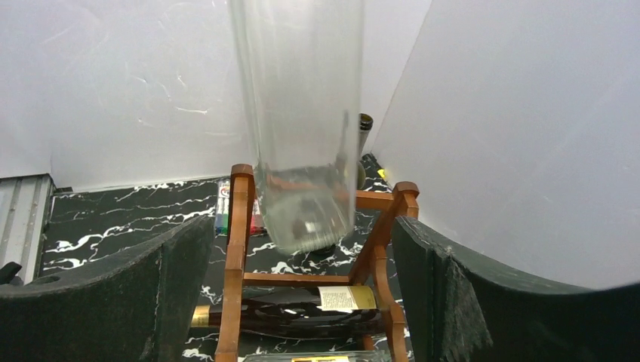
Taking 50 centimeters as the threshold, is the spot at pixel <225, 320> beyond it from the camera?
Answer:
No
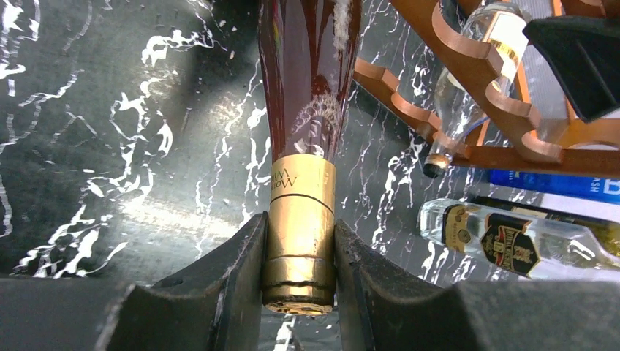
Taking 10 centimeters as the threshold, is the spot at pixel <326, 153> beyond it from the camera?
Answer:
Yes
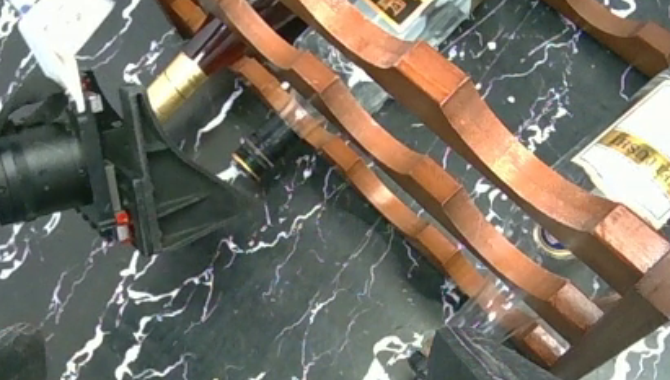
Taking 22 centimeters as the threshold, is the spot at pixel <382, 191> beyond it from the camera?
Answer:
Yes
